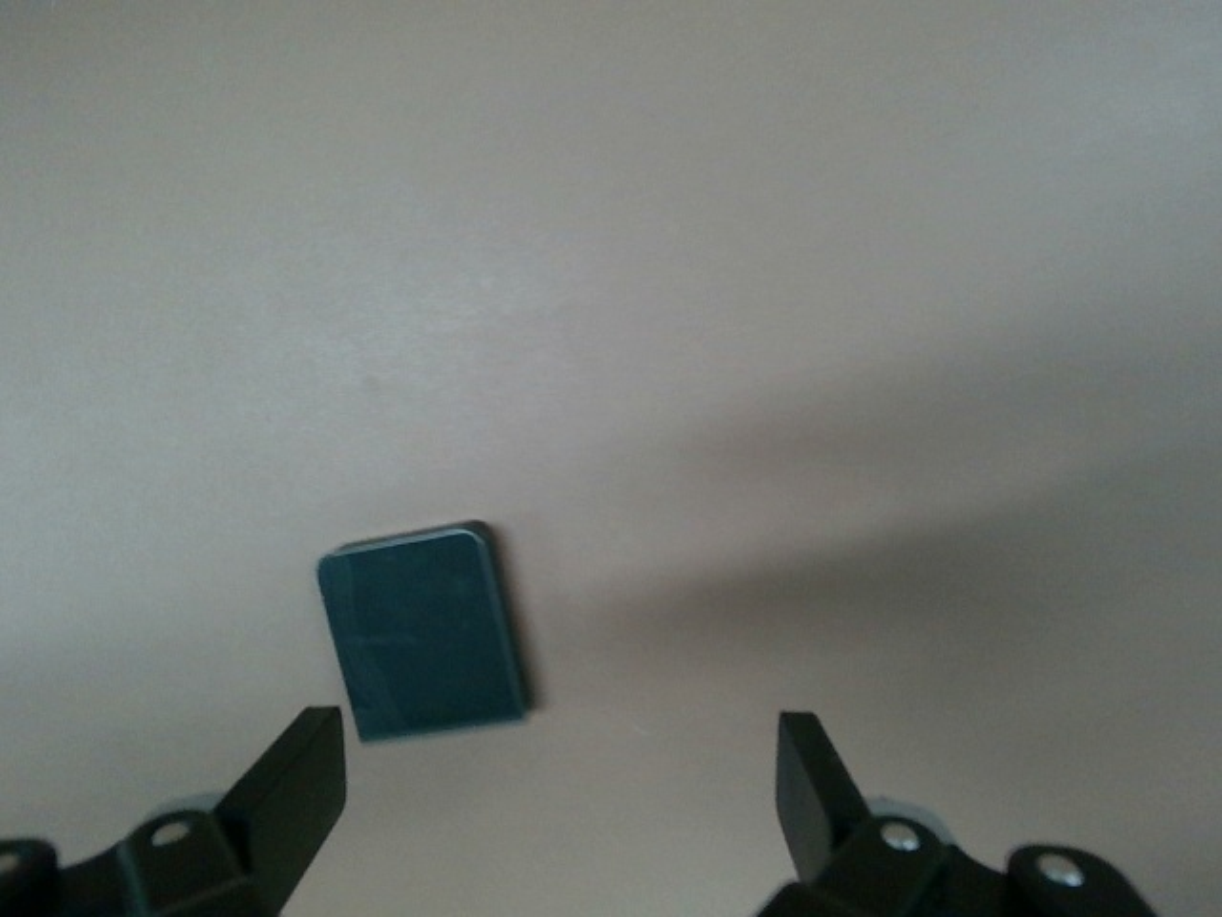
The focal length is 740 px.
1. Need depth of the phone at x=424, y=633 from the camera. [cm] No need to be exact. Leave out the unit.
30
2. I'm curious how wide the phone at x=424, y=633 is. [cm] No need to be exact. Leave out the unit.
8
